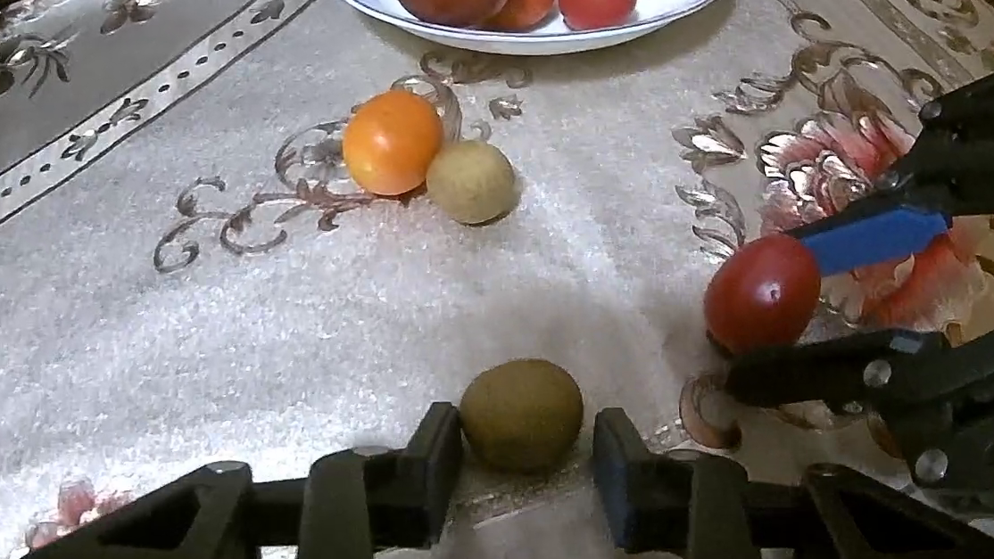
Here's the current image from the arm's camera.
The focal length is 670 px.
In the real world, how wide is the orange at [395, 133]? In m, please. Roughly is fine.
0.03 m
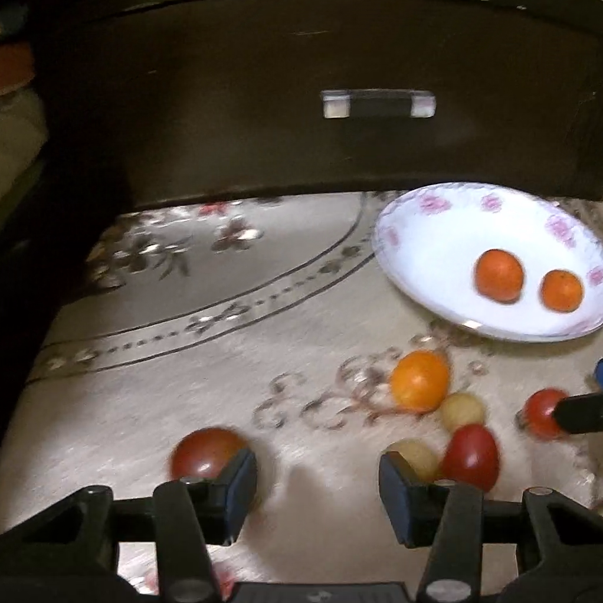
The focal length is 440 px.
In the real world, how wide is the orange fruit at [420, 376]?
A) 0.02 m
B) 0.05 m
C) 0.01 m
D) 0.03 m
D)
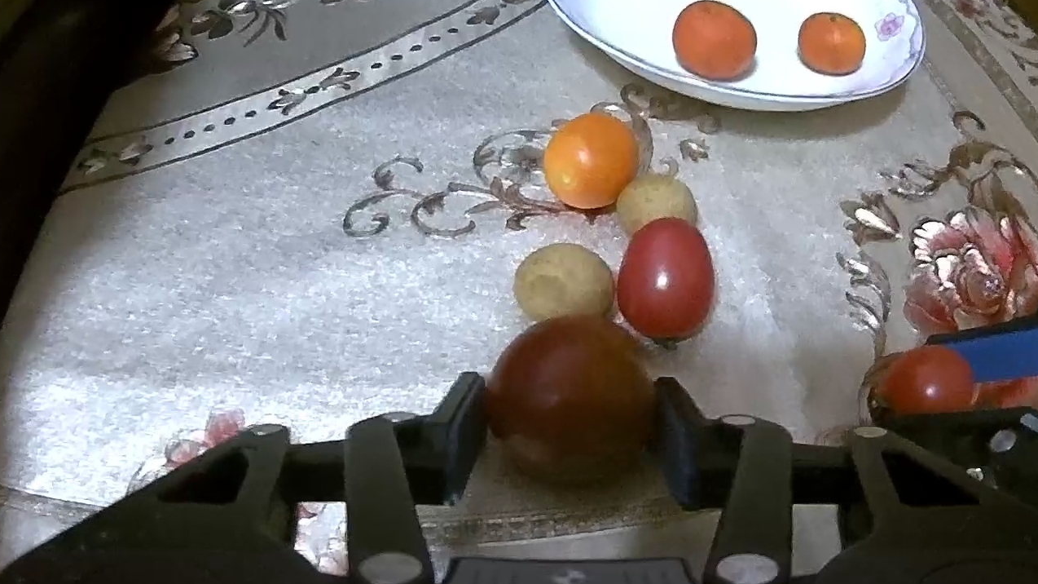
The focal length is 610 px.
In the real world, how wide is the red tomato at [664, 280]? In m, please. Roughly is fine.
0.03 m
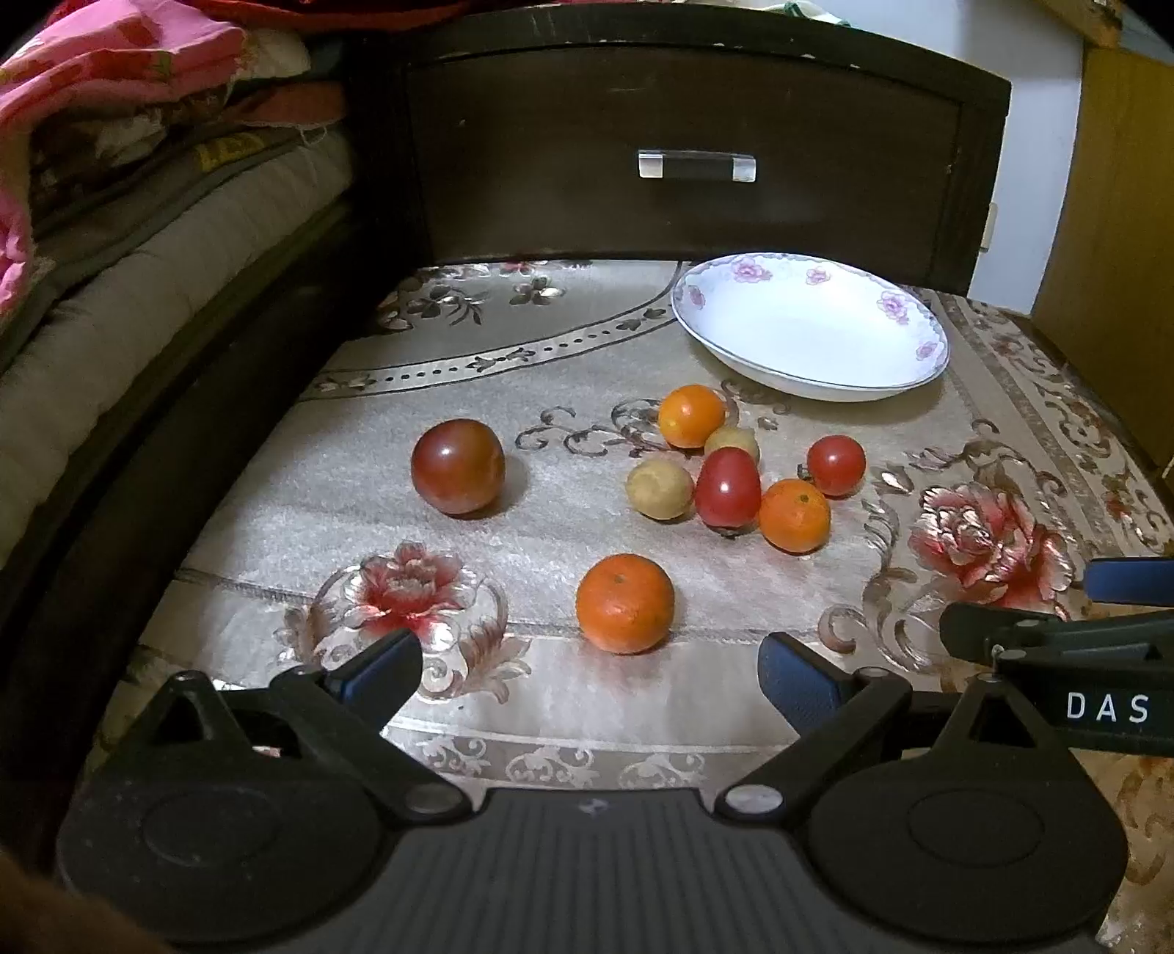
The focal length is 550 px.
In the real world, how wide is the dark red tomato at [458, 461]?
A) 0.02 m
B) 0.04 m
B)
